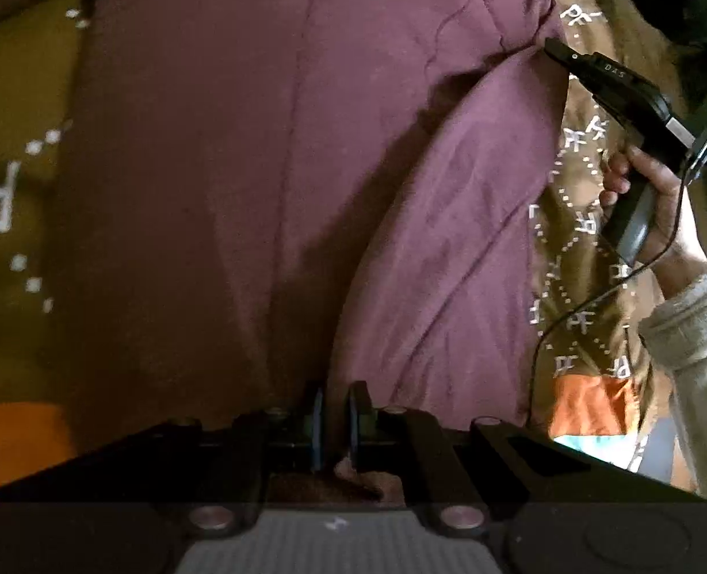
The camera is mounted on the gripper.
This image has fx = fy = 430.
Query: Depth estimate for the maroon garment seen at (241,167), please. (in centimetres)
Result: Around 17 centimetres.
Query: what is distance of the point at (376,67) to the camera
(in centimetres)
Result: It's about 25 centimetres away.
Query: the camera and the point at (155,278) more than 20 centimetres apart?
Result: no
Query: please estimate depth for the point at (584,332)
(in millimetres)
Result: Close to 405 millimetres.
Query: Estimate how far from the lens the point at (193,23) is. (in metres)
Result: Maybe 0.15 metres.
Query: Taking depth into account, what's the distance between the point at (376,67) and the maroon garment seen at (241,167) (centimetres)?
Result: approx 13 centimetres
